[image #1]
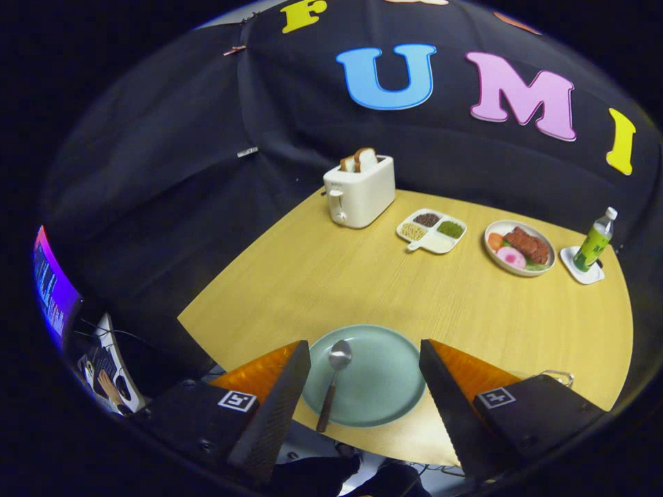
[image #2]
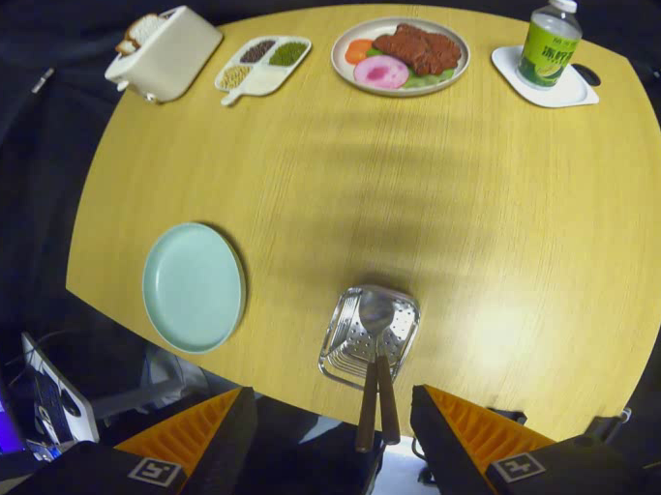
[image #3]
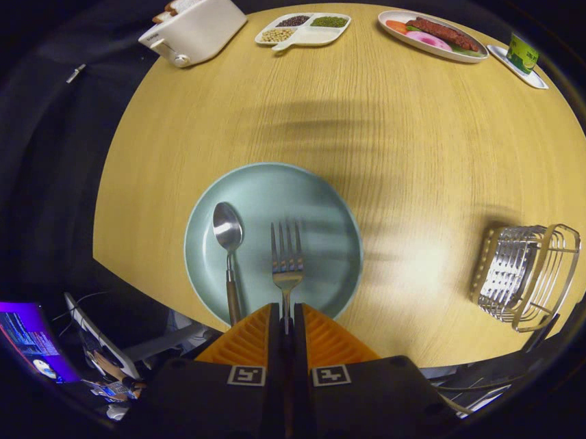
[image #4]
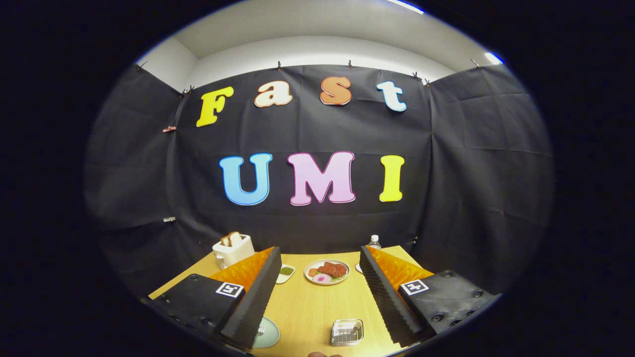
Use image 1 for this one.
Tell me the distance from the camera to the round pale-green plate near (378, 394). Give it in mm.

266

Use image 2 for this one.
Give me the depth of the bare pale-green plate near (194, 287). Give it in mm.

450

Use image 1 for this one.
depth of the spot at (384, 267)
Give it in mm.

499

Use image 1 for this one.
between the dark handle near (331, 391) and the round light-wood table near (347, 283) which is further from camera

round light-wood table

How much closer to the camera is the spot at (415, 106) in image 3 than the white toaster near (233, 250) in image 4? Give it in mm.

393

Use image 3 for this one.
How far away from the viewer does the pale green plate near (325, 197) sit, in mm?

224

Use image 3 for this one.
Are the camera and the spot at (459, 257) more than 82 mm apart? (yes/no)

Yes

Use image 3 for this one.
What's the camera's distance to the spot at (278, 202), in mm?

246

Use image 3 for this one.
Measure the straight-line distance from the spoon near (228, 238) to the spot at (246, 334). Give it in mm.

168

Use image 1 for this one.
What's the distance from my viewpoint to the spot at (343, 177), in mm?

553

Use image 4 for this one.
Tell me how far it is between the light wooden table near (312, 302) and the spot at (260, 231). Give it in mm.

597

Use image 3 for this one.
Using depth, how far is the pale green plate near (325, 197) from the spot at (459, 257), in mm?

166

